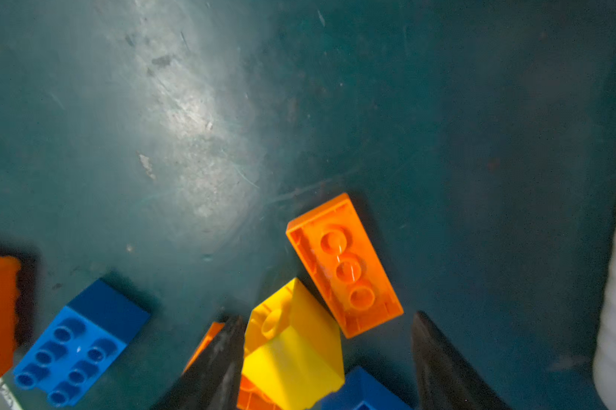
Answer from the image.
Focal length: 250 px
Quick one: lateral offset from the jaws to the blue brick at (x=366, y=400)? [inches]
right 1 inch
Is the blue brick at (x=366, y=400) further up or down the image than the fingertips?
down
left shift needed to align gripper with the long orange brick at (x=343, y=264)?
no
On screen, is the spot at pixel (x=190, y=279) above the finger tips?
yes
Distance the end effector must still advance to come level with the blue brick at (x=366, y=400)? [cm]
roughly 1 centimetre
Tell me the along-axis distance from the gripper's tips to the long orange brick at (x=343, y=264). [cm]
roughly 3 centimetres
